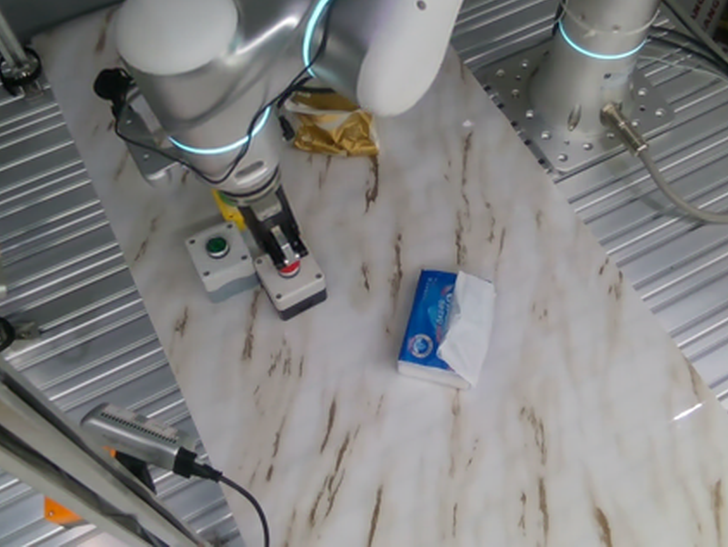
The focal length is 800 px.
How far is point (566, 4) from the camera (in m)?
1.073
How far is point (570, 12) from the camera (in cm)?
106.9
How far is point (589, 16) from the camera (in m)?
1.041
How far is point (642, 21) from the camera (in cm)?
104.5
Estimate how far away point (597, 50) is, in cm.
108.2
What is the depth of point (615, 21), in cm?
103.2
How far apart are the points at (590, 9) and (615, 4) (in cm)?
3.5
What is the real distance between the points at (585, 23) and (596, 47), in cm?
4.1
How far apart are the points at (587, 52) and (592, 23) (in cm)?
5.2
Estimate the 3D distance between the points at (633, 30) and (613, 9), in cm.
5.5
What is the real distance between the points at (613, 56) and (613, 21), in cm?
6.6
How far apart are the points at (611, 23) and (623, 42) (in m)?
0.044
